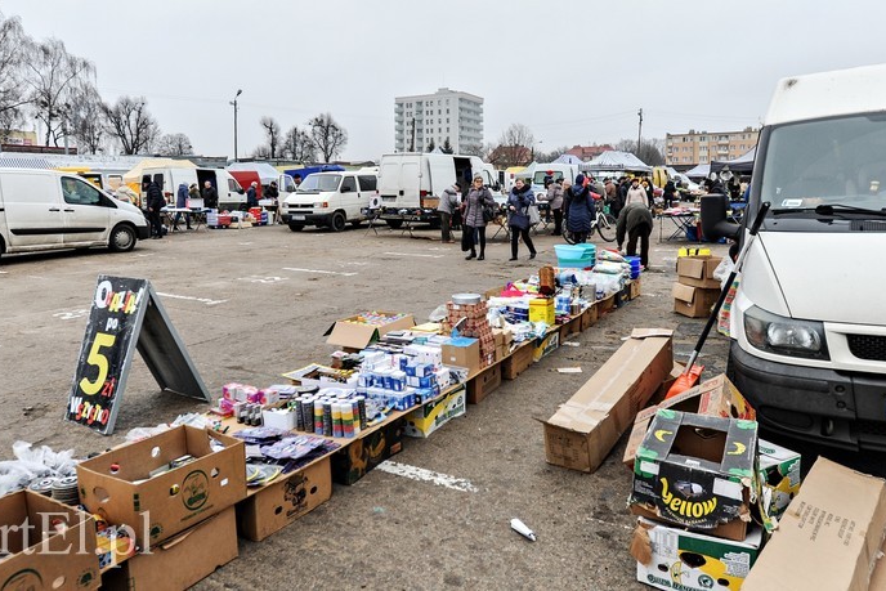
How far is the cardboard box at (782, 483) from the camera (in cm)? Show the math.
Edge pixels: (774, 443), (776, 517)
Physical span ≈ 37.6 cm
Span in pixels = sqrt((776 - 774)^2 + (517 - 443)^2) = 74 px
Focal length ≈ 640 px
Distance from the camera = focal length * physical span / span in pixels = 640 * 37.6 / 74 = 325.2 cm
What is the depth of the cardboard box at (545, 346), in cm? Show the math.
Edge pixels: (558, 327), (534, 361)
Physical span ≈ 42.9 cm
Span in pixels = sqrt((558 - 534)^2 + (361 - 327)^2) = 42 px
Distance from the camera = focal length * physical span / span in pixels = 640 * 42.9 / 42 = 653.7 cm
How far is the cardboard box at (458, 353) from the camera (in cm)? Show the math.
Edge pixels: (441, 355), (479, 355)
Physical span ≈ 30.1 cm
Span in pixels = 479 - 441 = 38 px
Distance from the camera = focal length * physical span / span in pixels = 640 * 30.1 / 38 = 506.9 cm
